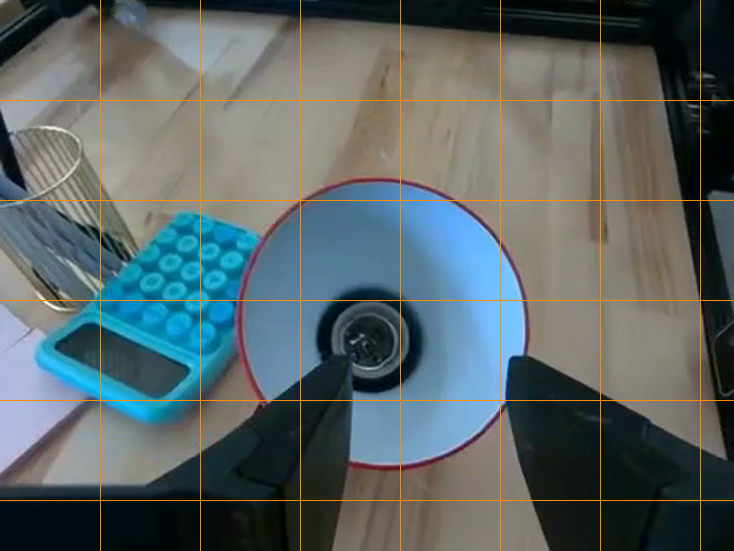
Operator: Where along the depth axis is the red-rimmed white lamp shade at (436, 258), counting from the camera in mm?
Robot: 241
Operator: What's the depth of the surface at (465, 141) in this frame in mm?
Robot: 483
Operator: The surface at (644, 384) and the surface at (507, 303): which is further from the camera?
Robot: surface at (644, 384)
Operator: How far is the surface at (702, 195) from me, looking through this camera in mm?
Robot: 422
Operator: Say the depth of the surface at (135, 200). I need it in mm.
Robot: 450
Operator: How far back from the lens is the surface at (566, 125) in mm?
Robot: 492
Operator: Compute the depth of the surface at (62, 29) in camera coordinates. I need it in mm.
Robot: 652
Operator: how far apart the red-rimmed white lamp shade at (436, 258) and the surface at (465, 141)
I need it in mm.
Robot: 274
